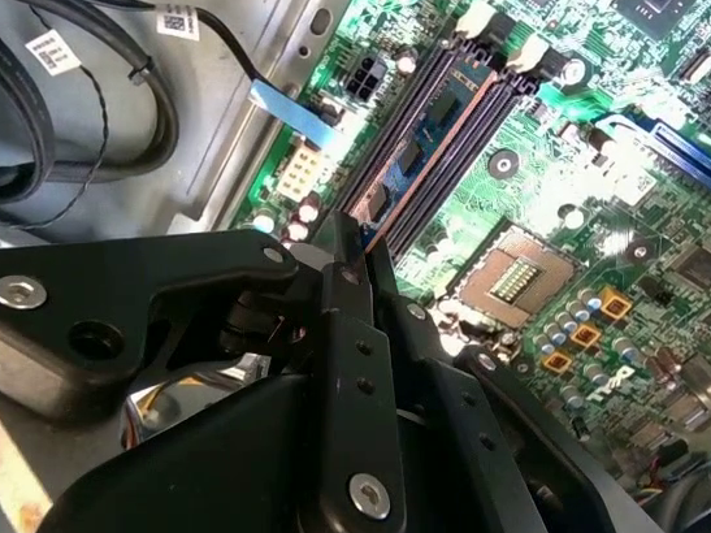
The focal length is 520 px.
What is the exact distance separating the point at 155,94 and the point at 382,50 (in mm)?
86

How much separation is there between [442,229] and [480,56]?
7.1cm

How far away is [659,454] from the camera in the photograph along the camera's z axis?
0.255m

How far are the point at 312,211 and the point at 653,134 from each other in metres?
0.124

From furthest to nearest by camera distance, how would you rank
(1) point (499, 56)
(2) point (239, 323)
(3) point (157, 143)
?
(3) point (157, 143)
(1) point (499, 56)
(2) point (239, 323)

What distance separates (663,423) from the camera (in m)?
0.268

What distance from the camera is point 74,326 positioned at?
0.067 metres

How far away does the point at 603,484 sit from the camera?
0.303 feet

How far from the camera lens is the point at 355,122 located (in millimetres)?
185

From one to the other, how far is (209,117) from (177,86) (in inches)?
0.64

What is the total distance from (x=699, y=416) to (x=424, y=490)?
0.782ft

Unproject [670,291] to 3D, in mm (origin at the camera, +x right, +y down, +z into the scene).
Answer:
(139, 11, 231)

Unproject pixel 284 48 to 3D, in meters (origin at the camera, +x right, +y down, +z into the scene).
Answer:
(-0.026, -0.080, 0.185)

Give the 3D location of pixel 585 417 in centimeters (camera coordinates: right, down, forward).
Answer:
(12.0, 7.9, 27.2)

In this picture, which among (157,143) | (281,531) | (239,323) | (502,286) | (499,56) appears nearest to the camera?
(281,531)

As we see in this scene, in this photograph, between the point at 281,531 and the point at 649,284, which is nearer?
the point at 281,531

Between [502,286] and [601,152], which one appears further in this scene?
[502,286]

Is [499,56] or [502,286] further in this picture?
[502,286]

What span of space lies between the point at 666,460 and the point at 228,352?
24.0 centimetres

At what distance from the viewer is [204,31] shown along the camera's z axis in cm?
18.4

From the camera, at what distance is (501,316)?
0.763ft

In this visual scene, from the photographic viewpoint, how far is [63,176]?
0.633 feet

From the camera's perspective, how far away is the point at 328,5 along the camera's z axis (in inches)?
6.99
